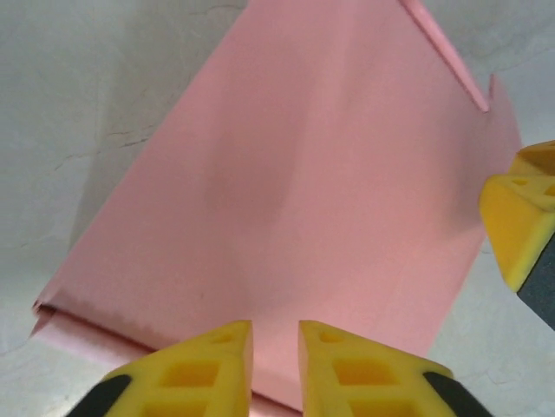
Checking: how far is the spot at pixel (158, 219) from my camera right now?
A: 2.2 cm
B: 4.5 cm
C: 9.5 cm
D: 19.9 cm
C
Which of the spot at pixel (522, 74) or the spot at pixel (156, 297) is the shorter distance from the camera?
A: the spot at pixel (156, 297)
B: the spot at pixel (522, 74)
A
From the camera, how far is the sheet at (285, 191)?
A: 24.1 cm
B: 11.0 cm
B
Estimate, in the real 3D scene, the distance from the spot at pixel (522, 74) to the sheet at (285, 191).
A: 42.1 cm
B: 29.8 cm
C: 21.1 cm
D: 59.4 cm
C
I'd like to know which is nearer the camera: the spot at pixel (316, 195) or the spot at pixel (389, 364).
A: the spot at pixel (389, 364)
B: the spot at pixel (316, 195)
A
